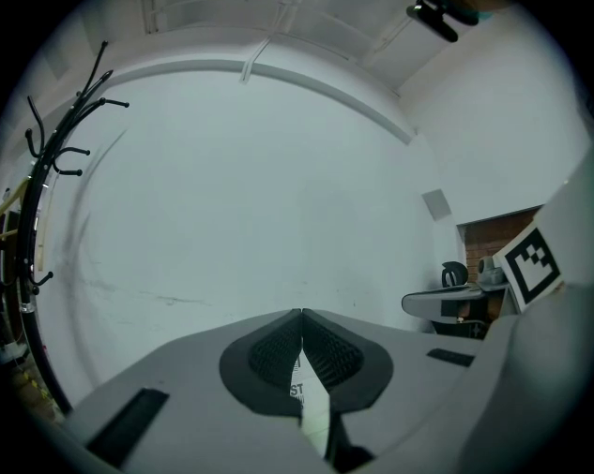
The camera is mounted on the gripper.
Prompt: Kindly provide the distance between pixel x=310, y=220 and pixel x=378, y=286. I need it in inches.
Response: ~15.8 inches

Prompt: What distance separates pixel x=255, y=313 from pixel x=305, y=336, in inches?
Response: ~12.9 inches

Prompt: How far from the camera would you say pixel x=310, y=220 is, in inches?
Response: ~18.4 inches

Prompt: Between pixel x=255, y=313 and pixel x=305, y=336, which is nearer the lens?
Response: Pixel x=305, y=336

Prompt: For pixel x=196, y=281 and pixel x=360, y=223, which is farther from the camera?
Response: Pixel x=360, y=223

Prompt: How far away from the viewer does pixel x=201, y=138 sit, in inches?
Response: ~15.0 inches

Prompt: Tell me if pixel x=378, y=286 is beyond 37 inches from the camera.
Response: No

